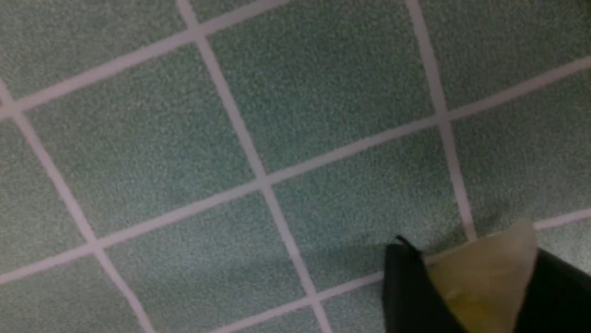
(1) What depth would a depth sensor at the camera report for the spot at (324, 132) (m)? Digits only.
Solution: 0.109
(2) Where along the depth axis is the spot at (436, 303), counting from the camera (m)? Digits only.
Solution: 0.088
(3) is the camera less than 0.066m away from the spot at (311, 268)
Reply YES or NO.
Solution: NO
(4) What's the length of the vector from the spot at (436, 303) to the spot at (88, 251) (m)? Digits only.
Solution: 0.093
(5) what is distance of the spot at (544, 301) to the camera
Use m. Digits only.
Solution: 0.101
